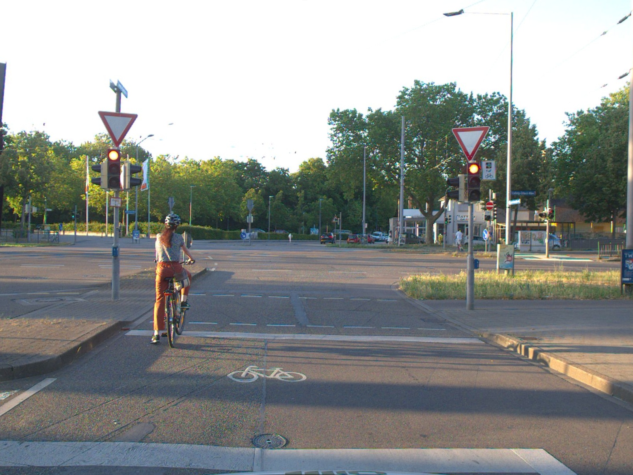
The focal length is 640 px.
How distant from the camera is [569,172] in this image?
70.9 meters

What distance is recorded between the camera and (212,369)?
24.7ft

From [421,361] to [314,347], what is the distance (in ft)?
5.31

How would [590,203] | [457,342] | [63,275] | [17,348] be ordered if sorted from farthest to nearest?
[590,203] > [63,275] > [457,342] > [17,348]

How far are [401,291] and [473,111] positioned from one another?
53.3m

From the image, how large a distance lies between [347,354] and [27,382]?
392 cm

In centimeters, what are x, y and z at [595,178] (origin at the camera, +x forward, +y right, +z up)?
(6012, 2600, 522)

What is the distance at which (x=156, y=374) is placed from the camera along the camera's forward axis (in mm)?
7012

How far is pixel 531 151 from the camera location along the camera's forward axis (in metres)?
59.3

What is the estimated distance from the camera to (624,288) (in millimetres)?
17296

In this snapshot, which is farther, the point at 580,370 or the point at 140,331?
the point at 140,331

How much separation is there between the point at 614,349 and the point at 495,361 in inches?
64.0

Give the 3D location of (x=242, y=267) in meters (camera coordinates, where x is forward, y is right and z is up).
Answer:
(26.01, -3.01, -1.18)

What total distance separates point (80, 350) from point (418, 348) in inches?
180

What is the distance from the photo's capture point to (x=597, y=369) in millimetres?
7307

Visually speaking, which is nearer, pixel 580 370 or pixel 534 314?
pixel 580 370

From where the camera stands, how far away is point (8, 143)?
74.0 metres

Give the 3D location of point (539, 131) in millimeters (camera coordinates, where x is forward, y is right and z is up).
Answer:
(60257, 20890, 9472)

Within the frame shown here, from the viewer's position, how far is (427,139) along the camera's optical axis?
64.1 metres

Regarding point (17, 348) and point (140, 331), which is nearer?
point (17, 348)

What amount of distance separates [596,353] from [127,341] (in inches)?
250

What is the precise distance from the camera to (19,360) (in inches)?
272

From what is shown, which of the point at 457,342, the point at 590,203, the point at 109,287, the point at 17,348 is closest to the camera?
the point at 17,348
